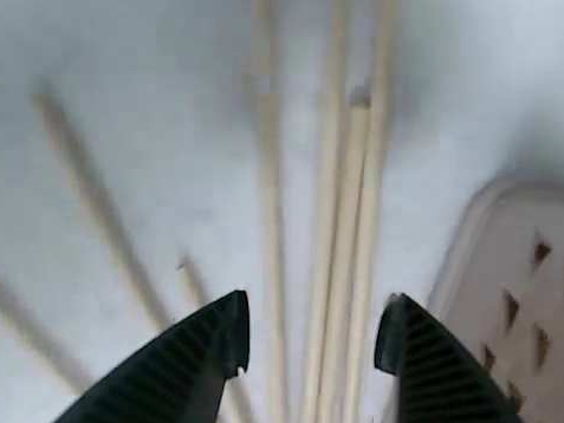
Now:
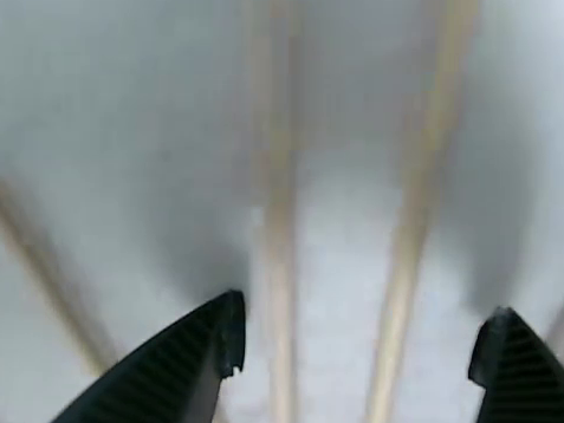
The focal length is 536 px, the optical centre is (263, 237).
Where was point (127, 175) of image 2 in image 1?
[136, 103]
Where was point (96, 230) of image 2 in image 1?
[111, 147]
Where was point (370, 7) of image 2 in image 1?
out of view
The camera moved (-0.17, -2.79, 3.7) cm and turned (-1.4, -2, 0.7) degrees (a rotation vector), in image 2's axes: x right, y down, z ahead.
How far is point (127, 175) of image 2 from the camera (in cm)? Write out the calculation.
In image 1: (136, 103)
Lens distortion: small
Without the rotation = (136, 103) rotated by (1.4, 2, -0.7) degrees = (153, 92)
Parallax in y = 92 - 175 = -83 px
Pixels from centre = 92 - 237 = -145 px
Depth = (focal length * move down - pixels from centre * move ahead) / parallax = (536 * (-2.79) - (-145) * 3.7) / (-83) = (-1495.44 - (-536.5)) / (-83) = -958.94 / (-83) = 11.6 cm
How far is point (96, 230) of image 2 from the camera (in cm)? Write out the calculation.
In image 1: (111, 147)
Lens distortion: small
Without the rotation = (111, 147) rotated by (1.4, 2, -0.7) degrees = (129, 136)
Parallax in y = 136 - 230 = -94 px
Pixels from centre = 136 - 237 = -101 px
Depth = (focal length * move down - pixels from centre * move ahead) / parallax = (536 * (-2.79) - (-101) * 3.7) / (-94) = (-1495.44 - (-373.7)) / (-94) = -1121.74 / (-94) = 11.9 cm
